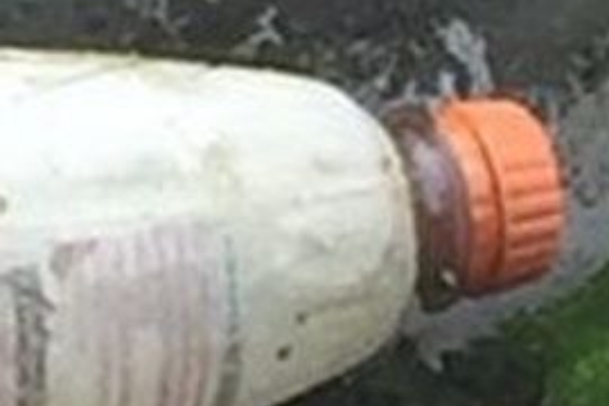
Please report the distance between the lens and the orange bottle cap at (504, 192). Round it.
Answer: about 52 inches
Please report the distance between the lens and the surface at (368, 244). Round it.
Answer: about 52 inches
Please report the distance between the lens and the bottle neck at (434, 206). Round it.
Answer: about 52 inches
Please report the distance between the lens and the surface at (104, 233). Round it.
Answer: about 49 inches
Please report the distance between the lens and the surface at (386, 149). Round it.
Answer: about 52 inches
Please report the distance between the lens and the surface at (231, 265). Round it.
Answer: about 50 inches
